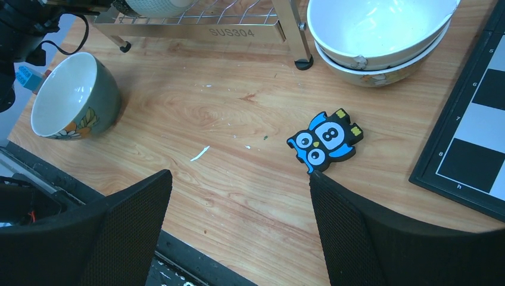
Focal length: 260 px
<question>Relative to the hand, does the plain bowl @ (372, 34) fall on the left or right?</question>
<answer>right</answer>
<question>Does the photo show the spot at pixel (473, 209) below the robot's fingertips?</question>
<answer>yes</answer>
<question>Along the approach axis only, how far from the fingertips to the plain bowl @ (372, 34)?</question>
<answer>17.1 cm</answer>
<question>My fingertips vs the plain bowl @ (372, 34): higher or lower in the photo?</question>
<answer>lower</answer>
